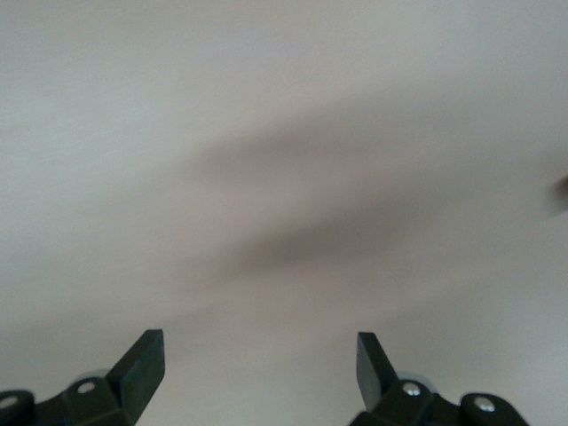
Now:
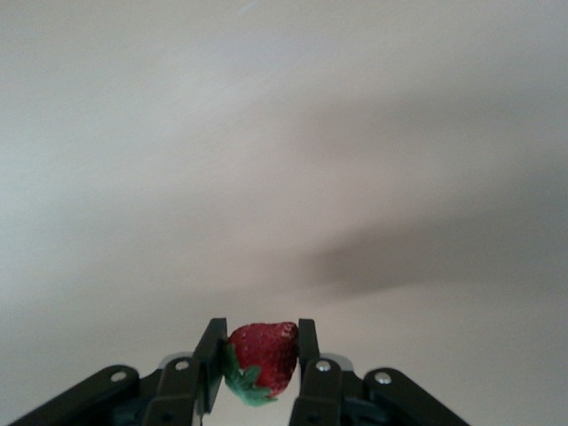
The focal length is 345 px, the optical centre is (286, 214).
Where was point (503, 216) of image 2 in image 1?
[446, 147]
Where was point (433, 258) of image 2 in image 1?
[399, 187]
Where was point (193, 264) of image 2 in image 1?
[190, 212]
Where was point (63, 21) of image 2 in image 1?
out of view
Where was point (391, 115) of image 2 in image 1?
[363, 67]
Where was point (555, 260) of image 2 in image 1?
[481, 180]
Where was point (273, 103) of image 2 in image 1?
[268, 55]
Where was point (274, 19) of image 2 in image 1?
out of view
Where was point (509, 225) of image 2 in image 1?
[451, 155]
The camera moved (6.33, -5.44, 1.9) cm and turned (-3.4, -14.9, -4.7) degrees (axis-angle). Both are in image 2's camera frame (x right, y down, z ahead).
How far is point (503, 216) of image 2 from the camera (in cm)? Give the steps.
In image 1: (446, 147)
Lens distortion: small
Corrected for the turn = (446, 147) rotated by (3.4, 14.9, 4.7) degrees = (584, 131)
Shift in y = 131 - 216 = -85 px
Pixels from centre = 131 - 214 = -83 px
Depth = (focal length * move down - pixels from centre * move ahead) / shift = (345 * (-5.44) - (-83) * 1.9) / (-85) = (-1876.8 - (-157.7)) / (-85) = -1719.1 / (-85) = 20.2 cm
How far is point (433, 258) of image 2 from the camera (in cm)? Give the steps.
In image 1: (399, 187)
Lens distortion: small
Corrected for the turn = (399, 187) rotated by (3.4, 14.9, 4.7) degrees = (515, 176)
Shift in x = 515 - 433 = 82 px
Pixels from centre = 515 - 286 = 229 px
Depth = (focal length * move right - pixels from centre * move ahead) / shift = (345 * 6.33 - 229 * 1.9) / 82 = (2183.85 - 435.1) / 82 = 1748.75 / 82 = 21.3 cm
